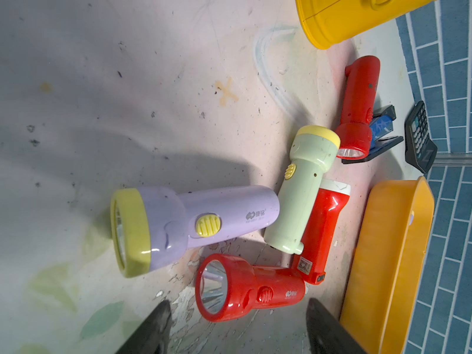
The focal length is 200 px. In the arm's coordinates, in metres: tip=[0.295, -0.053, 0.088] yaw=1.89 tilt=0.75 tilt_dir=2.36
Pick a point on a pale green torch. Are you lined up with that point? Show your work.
Pale green torch: at (302, 196)
Spot straight below the gripper: (175, 246)
Error right in the image ≈ 0.115 m
Error up in the image ≈ 0.027 m
Image right, in the arm's axes = (cos(yaw), sin(yaw)) = (cos(1.89), sin(1.89)) = (-0.314, 0.949)
Image up, in the arm's axes = (-sin(yaw), cos(yaw)) = (-0.949, -0.314)
Move = error right × image right + error up × image up = 0.115 × (-0.314, 0.949) + 0.027 × (-0.949, -0.314) = (-0.062, 0.101) m
New position = tip + move = (0.295, -0.053) + (-0.062, 0.101) = (0.233, 0.048) m
Distance to move = √((-0.062)² + 0.101²) = 0.119 m
Lined up (within 0.02 m)? 0.119 ≥ 0.02, so no
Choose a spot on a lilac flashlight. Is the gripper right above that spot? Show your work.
Lilac flashlight: at (201, 223)
Spot straight below the gripper: (175, 246)
Error right in the image ≈ 0.002 m
Error up in the image ≈ 0.027 m
Image right, in the arm's axes = (cos(yaw), sin(yaw)) = (cos(1.89), sin(1.89)) = (-0.314, 0.949)
Image up, in the arm's axes = (-sin(yaw), cos(yaw)) = (-0.949, -0.314)
Move = error right × image right + error up × image up = 0.002 × (-0.314, 0.949) + 0.027 × (-0.949, -0.314) = (-0.026, -0.007) m
New position = tip + move = (0.295, -0.053) + (-0.026, -0.007) = (0.269, -0.060) m
Distance to move = √((-0.026)² + (-0.007)²) = 0.027 m
Lined up (within 0.02 m)? 0.027 ≥ 0.02, so no
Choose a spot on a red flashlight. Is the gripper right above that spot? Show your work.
Red flashlight: at (247, 288)
Spot straight below the gripper: (175, 246)
Error right in the image ≈ 0.036 m
Error up in the image ≈ -0.027 m
Image right, in the arm's axes = (cos(yaw), sin(yaw)) = (cos(1.89), sin(1.89)) = (-0.314, 0.949)
Image up, in the arm's axes = (-sin(yaw), cos(yaw)) = (-0.949, -0.314)
Move = error right × image right + error up × image up = 0.036 × (-0.314, 0.949) + (-0.027) × (-0.949, -0.314) = (0.014, 0.043) m
New position = tip + move = (0.295, -0.053) + (0.014, 0.043) = (0.309, -0.010) m
Distance to move = √(0.014² + 0.043²) = 0.045 m
Lined up (within 0.02 m)? 0.045 ≥ 0.02, so no
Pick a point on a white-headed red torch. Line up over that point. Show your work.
White-headed red torch: at (320, 233)
Spot straight below the gripper: (175, 246)
Error right in the image ≈ 0.158 m
Error up in the image ≈ -0.020 m (measured parallel to the ground, though from here the point appears above the landing spot)
Image right, in the arm's axes = (cos(yaw), sin(yaw)) = (cos(1.89), sin(1.89)) = (-0.314, 0.949)
Image up, in the arm's axes = (-sin(yaw), cos(yaw)) = (-0.949, -0.314)
Move = error right × image right + error up × image up = 0.158 × (-0.314, 0.949) + (-0.020) × (-0.949, -0.314) = (-0.031, 0.156) m
New position = tip + move = (0.295, -0.053) + (-0.031, 0.156) = (0.264, 0.103) m
Distance to move = √((-0.031)² + 0.156²) = 0.159 m
Lined up before the move (within 0.02 m)? 0.159 ≥ 0.02, so no
